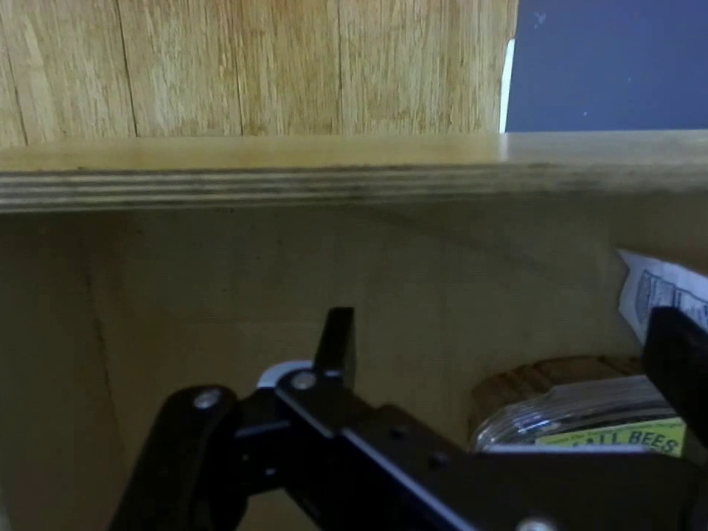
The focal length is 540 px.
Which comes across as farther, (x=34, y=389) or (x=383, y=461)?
(x=34, y=389)

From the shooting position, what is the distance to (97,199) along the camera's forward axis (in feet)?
0.511

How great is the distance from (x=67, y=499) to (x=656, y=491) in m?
0.227

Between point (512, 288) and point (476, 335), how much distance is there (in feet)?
0.101

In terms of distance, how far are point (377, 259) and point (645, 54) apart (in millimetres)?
273

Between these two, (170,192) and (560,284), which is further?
(560,284)

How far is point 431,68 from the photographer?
0.748 m

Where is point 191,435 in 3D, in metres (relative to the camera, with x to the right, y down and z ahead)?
(-0.029, 0.030, 0.099)

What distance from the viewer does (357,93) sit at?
2.471 feet

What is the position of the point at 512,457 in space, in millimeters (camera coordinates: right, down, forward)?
(27, 33, 90)

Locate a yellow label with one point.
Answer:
[621, 436]

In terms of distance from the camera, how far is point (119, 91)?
738 mm

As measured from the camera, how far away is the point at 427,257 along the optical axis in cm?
26.5

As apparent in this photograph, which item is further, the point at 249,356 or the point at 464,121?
the point at 464,121

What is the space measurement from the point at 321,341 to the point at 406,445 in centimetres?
5.3

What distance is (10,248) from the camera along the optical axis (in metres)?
0.194

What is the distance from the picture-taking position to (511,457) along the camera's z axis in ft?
0.295

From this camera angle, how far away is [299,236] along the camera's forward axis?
25.8 cm
